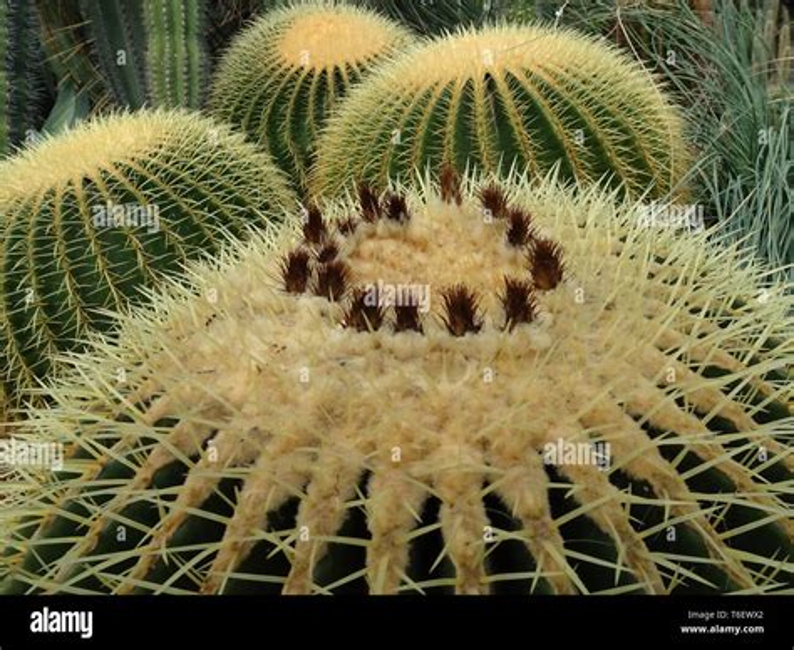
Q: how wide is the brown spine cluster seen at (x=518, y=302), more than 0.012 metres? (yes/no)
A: yes
